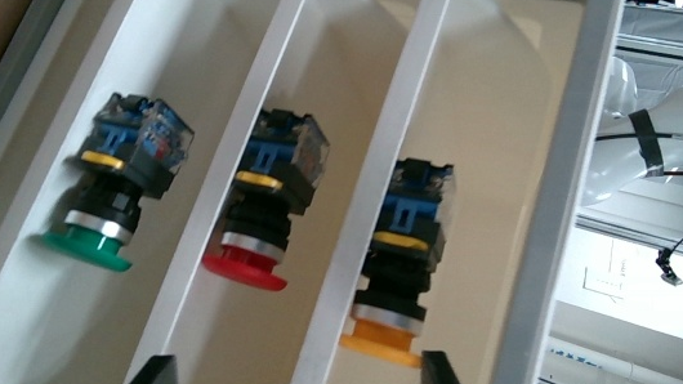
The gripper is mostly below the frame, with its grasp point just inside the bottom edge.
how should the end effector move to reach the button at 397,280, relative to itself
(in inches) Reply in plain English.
1.4 inches to the right, 0.9 inches up and 1.1 inches forward in the hand's frame.
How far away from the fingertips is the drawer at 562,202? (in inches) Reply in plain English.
Close to 4.0 inches.
